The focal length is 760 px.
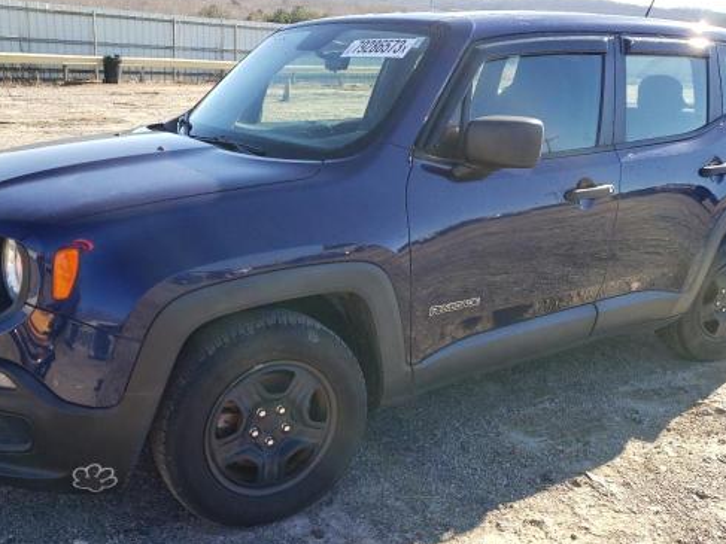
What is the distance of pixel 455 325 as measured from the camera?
3130 millimetres

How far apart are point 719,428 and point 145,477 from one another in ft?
8.86

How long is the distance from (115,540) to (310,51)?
7.64 ft

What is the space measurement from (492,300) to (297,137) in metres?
1.07

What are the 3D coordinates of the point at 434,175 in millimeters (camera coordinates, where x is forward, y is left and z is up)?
(2969, -278, 377)

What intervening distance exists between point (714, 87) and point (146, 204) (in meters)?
3.19

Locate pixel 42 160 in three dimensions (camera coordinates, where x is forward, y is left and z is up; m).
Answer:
(3.03, 1.29, 0.45)

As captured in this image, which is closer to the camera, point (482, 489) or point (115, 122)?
point (482, 489)

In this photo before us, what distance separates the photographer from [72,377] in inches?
91.6

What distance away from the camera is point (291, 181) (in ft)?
8.90

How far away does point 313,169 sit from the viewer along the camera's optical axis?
282cm

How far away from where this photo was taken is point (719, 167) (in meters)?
4.00

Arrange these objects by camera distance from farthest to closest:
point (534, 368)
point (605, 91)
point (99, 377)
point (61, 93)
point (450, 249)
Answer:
point (61, 93) > point (534, 368) > point (605, 91) > point (450, 249) > point (99, 377)

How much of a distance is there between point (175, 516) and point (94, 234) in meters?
1.17

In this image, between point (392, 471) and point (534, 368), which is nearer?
point (392, 471)

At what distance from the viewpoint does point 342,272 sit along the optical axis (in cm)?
268

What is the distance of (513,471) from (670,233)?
149 centimetres

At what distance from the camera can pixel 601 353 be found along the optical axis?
4.58 meters

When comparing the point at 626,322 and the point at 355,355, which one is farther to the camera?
the point at 626,322

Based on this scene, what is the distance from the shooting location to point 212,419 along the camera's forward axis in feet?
8.48

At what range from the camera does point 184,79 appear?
2631 centimetres

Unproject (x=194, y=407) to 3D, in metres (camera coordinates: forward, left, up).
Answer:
(2.51, 0.56, -0.45)

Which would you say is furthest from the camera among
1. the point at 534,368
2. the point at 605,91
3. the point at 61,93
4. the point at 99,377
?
the point at 61,93
